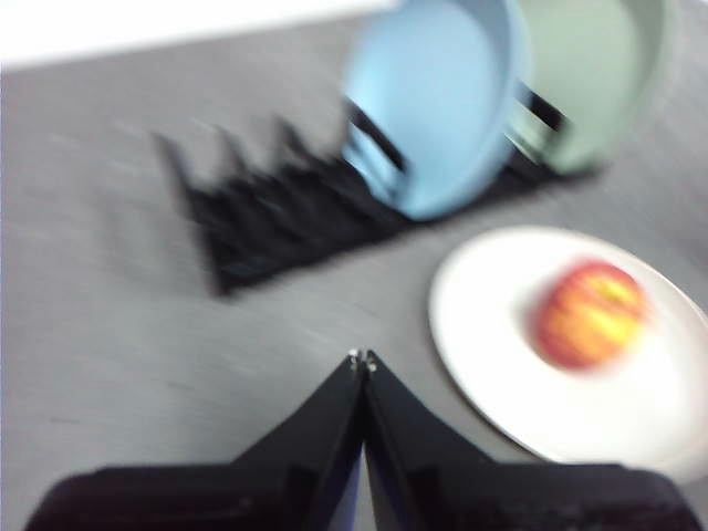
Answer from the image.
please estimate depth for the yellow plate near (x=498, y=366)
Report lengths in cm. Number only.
36.2
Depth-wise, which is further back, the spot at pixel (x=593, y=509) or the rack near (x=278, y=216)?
rack near (x=278, y=216)
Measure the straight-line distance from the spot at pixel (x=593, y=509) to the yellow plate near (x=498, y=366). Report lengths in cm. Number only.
32.3
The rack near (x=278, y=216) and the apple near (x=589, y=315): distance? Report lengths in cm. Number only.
26.0
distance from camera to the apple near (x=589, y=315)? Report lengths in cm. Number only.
32.6
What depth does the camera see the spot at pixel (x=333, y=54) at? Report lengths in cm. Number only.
70.2
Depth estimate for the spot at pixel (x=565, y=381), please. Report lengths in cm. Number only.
35.7
